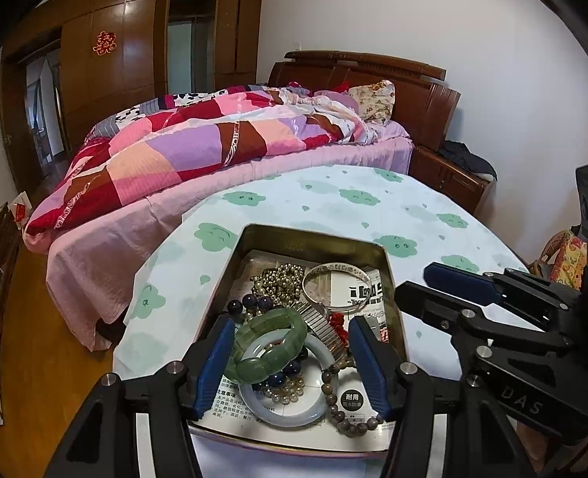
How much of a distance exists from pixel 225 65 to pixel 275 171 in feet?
9.04

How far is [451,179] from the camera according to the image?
120.5 cm

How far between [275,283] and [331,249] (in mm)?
72

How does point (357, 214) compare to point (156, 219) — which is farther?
point (156, 219)

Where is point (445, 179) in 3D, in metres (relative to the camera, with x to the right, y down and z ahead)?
(0.932, -0.387, 1.246)

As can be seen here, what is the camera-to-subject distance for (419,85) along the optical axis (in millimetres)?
1268

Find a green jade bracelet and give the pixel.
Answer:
(270, 346)

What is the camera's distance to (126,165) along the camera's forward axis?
1.981 ft

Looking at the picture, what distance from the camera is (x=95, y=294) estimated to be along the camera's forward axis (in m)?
0.57

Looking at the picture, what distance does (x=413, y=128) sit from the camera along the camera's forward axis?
138.9 centimetres

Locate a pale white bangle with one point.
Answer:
(288, 413)

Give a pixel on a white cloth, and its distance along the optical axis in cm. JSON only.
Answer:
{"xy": [327, 200], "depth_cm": 38.1}

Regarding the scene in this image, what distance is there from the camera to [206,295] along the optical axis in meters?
0.22

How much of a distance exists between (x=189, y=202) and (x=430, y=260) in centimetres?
66.6

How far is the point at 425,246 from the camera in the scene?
0.32m

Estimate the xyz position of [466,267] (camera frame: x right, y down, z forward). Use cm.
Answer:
(25.6, 3.7, 28.9)

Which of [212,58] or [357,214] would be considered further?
[212,58]

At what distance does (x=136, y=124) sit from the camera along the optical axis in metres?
0.78

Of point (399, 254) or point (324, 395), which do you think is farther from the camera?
point (399, 254)

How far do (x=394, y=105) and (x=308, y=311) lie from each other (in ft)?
5.77

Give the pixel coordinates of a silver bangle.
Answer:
(336, 288)
